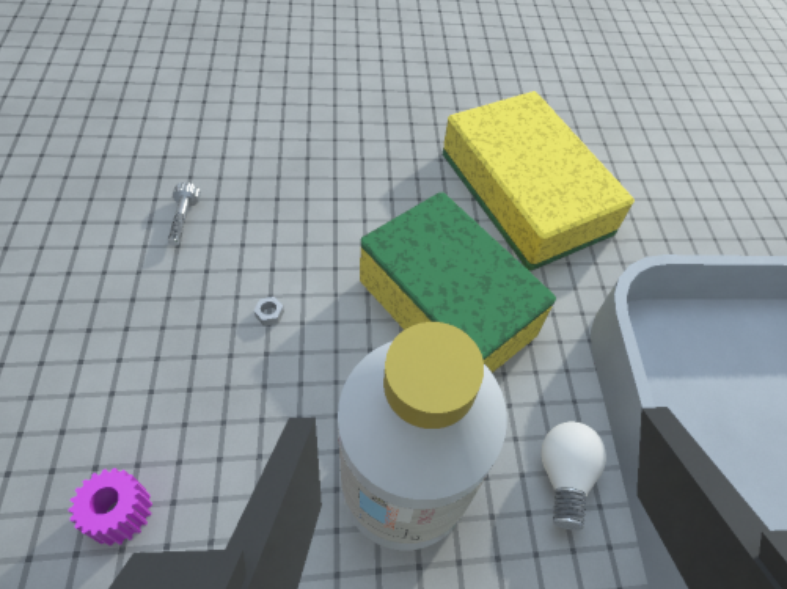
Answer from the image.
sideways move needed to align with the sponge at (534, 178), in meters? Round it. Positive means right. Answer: 0.05
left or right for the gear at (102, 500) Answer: left
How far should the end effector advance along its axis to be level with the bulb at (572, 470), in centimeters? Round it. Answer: 11
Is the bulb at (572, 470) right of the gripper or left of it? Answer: right
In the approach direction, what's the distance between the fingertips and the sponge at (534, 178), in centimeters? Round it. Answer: 23
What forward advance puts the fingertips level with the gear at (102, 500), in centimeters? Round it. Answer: 10
